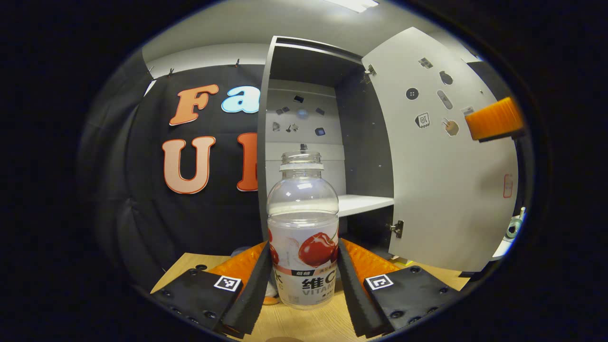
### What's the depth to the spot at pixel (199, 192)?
0.570 metres.

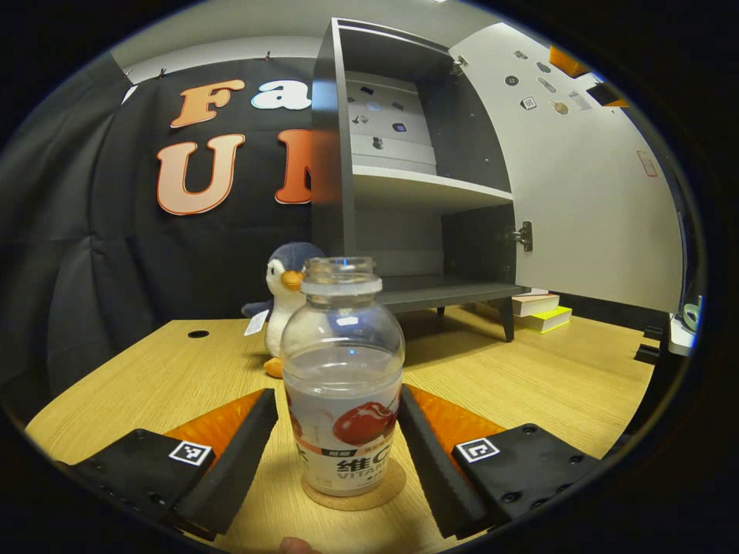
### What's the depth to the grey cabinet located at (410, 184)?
0.342 metres.

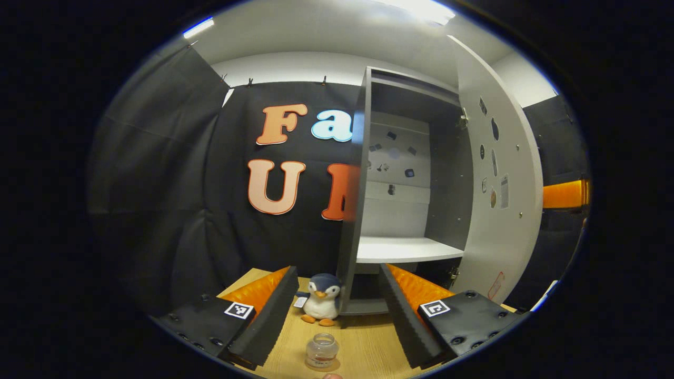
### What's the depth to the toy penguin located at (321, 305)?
0.419 metres.

